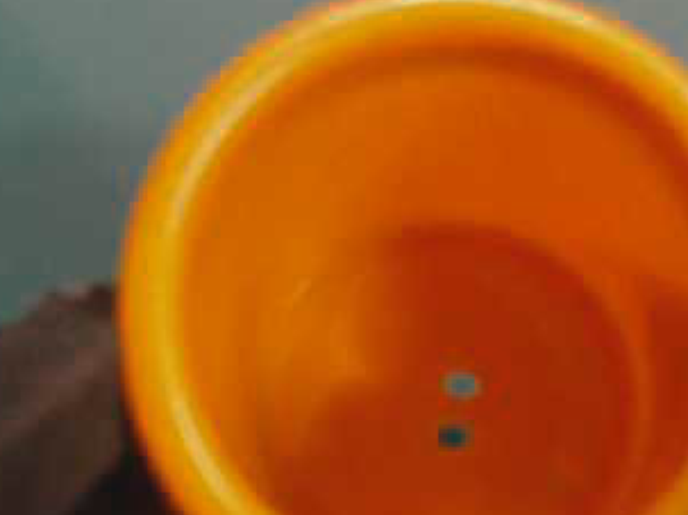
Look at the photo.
what is distance of the cup at <457, 309> to the camera
Options: 162 mm | 83 mm
Answer: 162 mm
From where the camera stands, is the surface at <668, 268> or the surface at <300, 427> closer?
Options: the surface at <300, 427> | the surface at <668, 268>
Answer: the surface at <668, 268>
Where along the depth axis is the surface at <207, 119>, counting from the camera?
Options: 125 mm | 317 mm | 199 mm | 79 mm
Answer: 125 mm
Pick the farther one: the surface at <3, 114> or the surface at <502, 12>.
Options: the surface at <502, 12> | the surface at <3, 114>
Answer: the surface at <3, 114>
Looking at this photo, what's the depth of the surface at <291, 57>?
Options: 37 mm | 56 mm | 128 mm | 85 mm
Answer: 128 mm
